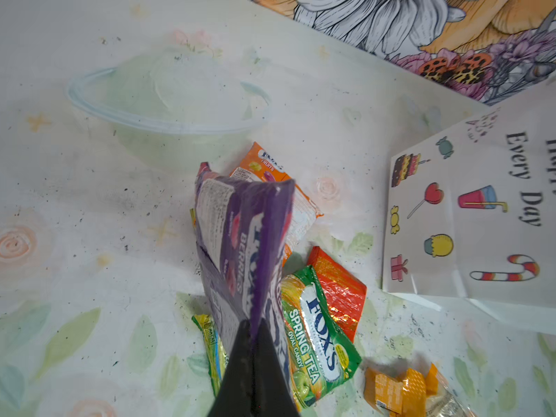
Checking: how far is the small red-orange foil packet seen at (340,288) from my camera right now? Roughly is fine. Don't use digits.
Three hundred six millimetres.

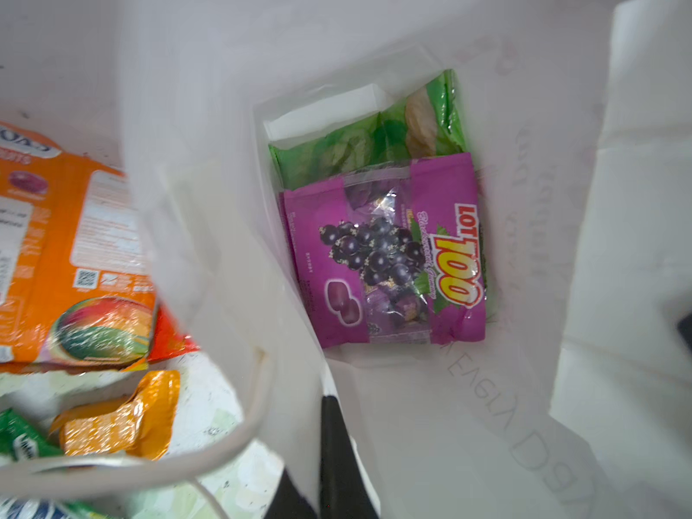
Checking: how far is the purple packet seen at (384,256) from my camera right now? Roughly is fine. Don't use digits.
One hundred seventy-nine millimetres.

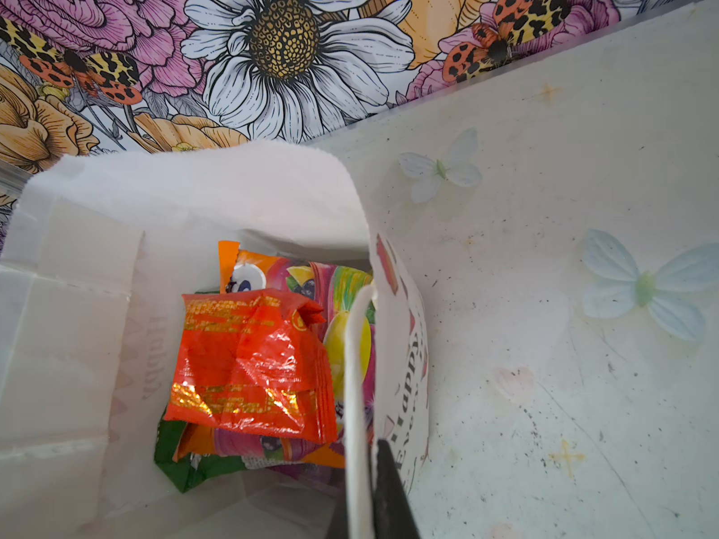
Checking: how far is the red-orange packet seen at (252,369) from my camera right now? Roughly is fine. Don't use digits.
One hundred sixty millimetres.

